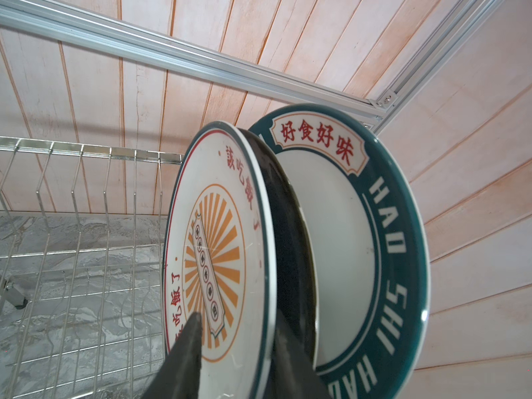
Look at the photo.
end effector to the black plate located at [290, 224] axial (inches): 1
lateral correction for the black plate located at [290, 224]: right
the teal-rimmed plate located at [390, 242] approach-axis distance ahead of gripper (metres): 0.02
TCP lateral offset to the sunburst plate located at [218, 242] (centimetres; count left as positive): +1
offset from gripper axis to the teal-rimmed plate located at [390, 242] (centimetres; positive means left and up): [-7, +2]
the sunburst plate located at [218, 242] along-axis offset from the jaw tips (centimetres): 6
